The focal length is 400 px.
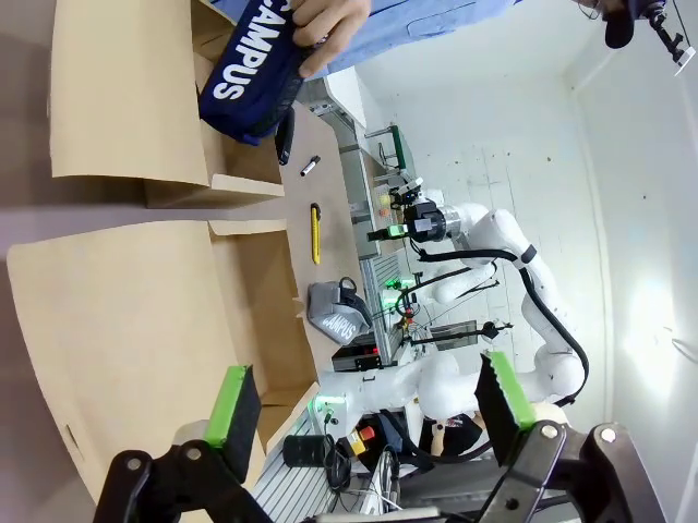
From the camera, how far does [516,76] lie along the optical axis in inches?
124.95

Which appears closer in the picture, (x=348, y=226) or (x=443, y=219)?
(x=443, y=219)

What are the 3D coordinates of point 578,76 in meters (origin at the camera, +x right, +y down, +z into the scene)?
(1.980, -1.644, 2.728)

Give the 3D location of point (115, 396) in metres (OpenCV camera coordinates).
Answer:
(-0.151, 0.083, 0.215)

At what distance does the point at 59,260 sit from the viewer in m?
0.194

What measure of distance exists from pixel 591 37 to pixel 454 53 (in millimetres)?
1168

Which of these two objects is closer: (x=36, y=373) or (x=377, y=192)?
(x=36, y=373)

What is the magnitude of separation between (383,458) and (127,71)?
1338 mm

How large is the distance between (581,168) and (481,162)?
951mm

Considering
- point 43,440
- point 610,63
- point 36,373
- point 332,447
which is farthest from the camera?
point 610,63

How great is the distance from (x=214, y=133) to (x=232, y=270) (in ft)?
0.662

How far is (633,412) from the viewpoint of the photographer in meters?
2.634

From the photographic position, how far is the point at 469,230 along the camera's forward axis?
3.140 feet

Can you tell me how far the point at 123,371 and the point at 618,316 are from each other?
12.044 feet

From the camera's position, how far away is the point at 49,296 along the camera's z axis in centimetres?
18.4

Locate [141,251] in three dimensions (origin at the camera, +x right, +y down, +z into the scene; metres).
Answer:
(-0.152, -0.012, 0.263)

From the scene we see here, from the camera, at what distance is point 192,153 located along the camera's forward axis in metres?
0.335

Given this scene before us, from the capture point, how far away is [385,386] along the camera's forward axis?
39.71 inches

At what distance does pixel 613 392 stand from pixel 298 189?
3.710m

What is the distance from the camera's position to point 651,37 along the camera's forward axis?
155.7 centimetres

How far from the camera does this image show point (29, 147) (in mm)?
240

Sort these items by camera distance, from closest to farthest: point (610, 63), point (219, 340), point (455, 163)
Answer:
point (219, 340) < point (610, 63) < point (455, 163)

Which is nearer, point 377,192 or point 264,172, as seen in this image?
point 264,172
